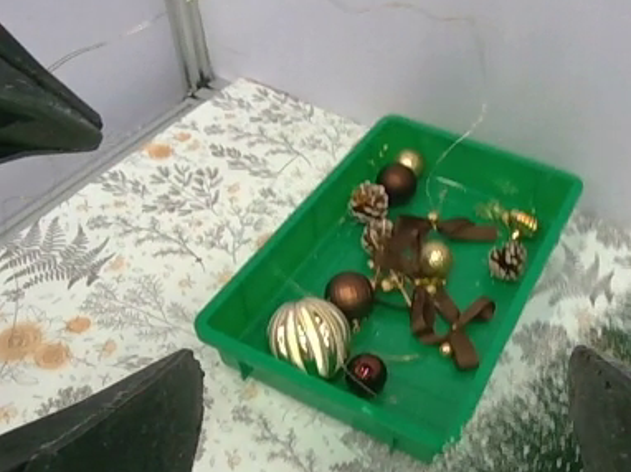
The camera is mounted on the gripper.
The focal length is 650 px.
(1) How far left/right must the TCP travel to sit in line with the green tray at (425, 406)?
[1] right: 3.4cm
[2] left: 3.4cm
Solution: 1
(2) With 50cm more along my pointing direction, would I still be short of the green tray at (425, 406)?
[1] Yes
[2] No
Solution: 2
